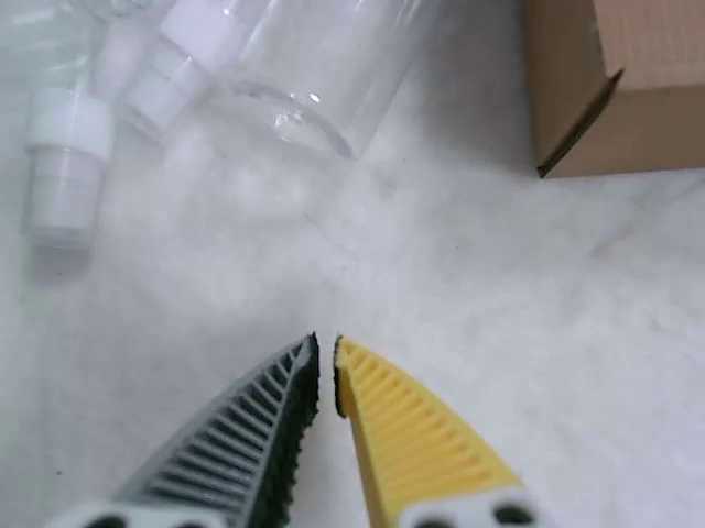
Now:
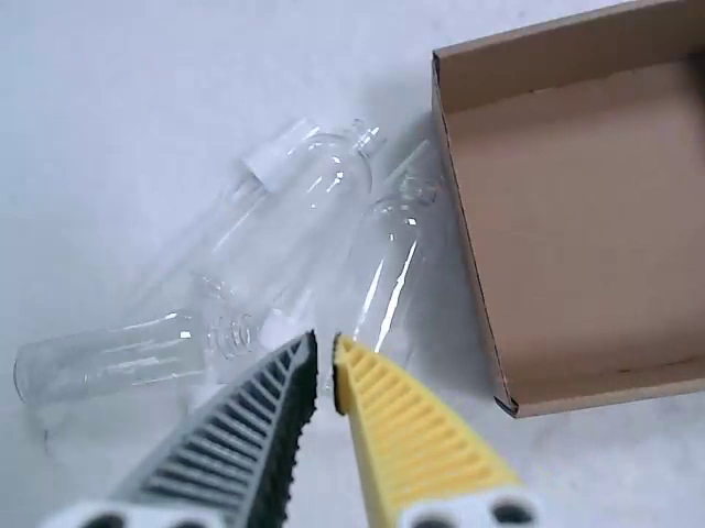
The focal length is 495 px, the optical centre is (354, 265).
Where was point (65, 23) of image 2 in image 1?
out of view
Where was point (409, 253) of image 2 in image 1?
out of view
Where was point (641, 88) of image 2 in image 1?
out of view
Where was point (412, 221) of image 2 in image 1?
out of view
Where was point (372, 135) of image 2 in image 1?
out of view
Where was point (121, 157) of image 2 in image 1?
out of view
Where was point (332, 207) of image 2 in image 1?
out of view
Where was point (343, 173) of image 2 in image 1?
out of view
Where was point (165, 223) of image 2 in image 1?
out of view
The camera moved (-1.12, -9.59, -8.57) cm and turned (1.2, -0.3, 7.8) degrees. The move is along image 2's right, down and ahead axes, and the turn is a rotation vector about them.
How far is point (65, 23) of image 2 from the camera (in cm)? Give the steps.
In image 1: out of view, so can't triangulate
Estimated depth ≈ 31.1 cm
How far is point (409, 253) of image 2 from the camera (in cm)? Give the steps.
In image 1: out of view, so can't triangulate
Estimated depth ≈ 26.1 cm
